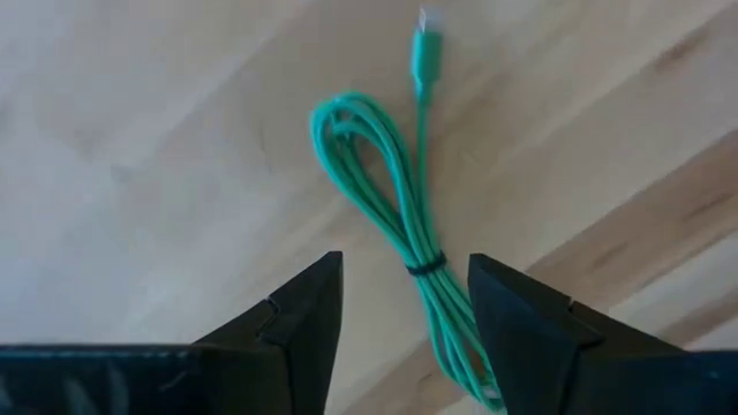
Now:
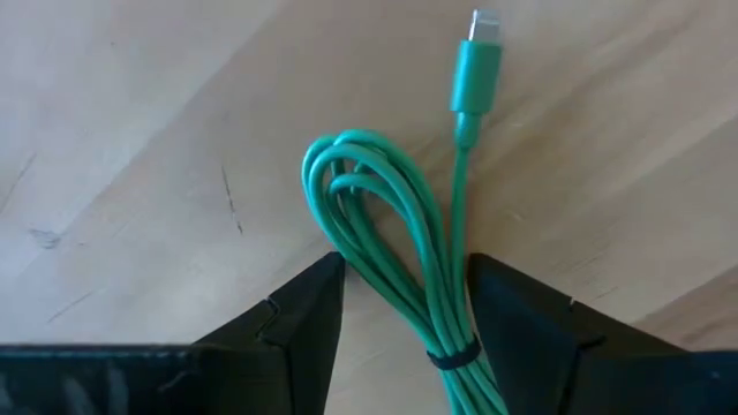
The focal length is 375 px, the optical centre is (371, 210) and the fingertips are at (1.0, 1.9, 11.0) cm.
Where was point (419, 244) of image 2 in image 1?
[397, 181]
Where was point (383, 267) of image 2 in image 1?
[373, 199]
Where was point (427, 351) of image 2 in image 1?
[405, 264]
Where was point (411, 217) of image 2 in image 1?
[391, 159]
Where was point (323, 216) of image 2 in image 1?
[327, 159]
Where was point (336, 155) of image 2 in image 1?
[335, 108]
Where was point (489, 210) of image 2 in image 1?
[448, 152]
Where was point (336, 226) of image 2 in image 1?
[337, 162]
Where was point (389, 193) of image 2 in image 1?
[375, 137]
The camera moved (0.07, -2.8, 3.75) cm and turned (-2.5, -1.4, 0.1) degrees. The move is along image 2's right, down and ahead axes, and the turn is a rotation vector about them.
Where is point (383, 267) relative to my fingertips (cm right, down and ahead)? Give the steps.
Match in image 1: (373, 199)
Lens distortion: small
With the camera's turn undone = (373, 199) rotated by (2.5, 1.4, -0.1) degrees = (382, 183)
Parallax in y = 183 - 267 = -84 px
Pixels from centre = 183 - 210 = -27 px
Depth = (focal length * move down - pixels from centre * move ahead) / parallax = (375 * (-2.8) - (-27) * 3.75) / (-84) = (-1050 - (-101.25)) / (-84) = -948.75 / (-84) = 11.3 cm
Right of the camera = (x - centre x) * depth / focal length = (383 - 371) * 11.3 / 375 = 0.4 cm
Down from the camera = (y - centre y) * depth / focal length = (267 - 210) * 11.3 / 375 = 1.7 cm
From the fingertips = (right, down, depth) - fingertips = (0.4, 1.7, 11.3) - (1.0, 1.9, 11.0) = (-0.6, -0.2, 0.3) cm
Is that point where the fingertips would close? yes
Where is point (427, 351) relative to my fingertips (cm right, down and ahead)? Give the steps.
Match in image 1: (405, 264)
Lens distortion: small
With the camera's turn undone = (405, 264) rotated by (2.5, 1.4, -0.1) degrees = (414, 247)
Parallax in y = 247 - 351 = -104 px
Pixels from centre = 247 - 210 = 37 px
Depth = (focal length * move down - pixels from centre * move ahead) / parallax = (375 * (-2.8) - 37 * 3.75) / (-104) = (-1050 - 138.75) / (-104) = -1188.75 / (-104) = 11.4 cm
Right of the camera = (x - centre x) * depth / focal length = (427 - 371) * 11.4 / 375 = 1.7 cm
Down from the camera = (y - centre y) * depth / focal length = (351 - 210) * 11.4 / 375 = 4.3 cm
From the fingertips = (right, down, depth) - fingertips = (1.7, 4.3, 11.4) - (1.0, 1.9, 11.0) = (0.7, 2.4, 0.4) cm
Is that point where the fingertips would close? no
